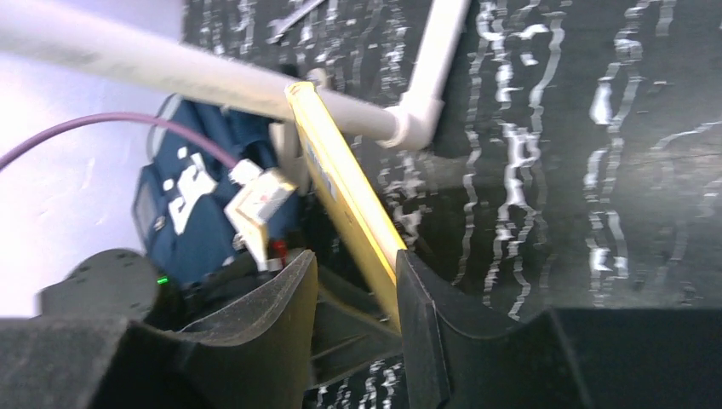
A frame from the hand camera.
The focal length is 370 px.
What's the depth of the spot at pixel 123,207 in this frame? Answer in a sentence.
The estimated depth of the spot at pixel 123,207 from the camera is 0.735 m.
Depth to the spot at pixel 639,271, please. Answer in a sentence.
Looking through the camera, the spot at pixel 639,271 is about 0.228 m away.
camera to the spot at pixel 549,177 distance pls
Answer in a sentence.
In this image, the depth of the spot at pixel 549,177 is roughly 0.265 m.
depth from camera for the spot at pixel 426,342
Answer in a sentence.
Measured from the camera, the spot at pixel 426,342 is 0.080 m away.
The spot at pixel 204,69 — depth? Answer in a sentence.
The image puts the spot at pixel 204,69 at a depth of 0.175 m.
I'd like to know the distance between the spot at pixel 123,207 and the spot at pixel 123,265. Answer in a sentence.
distance from the spot at pixel 123,207 to the spot at pixel 123,265 is roughly 0.615 m
Is the distance from the camera to the spot at pixel 221,29 smaller than the distance from the camera to the spot at pixel 123,265? Write 1 for yes and 0 for no.
0
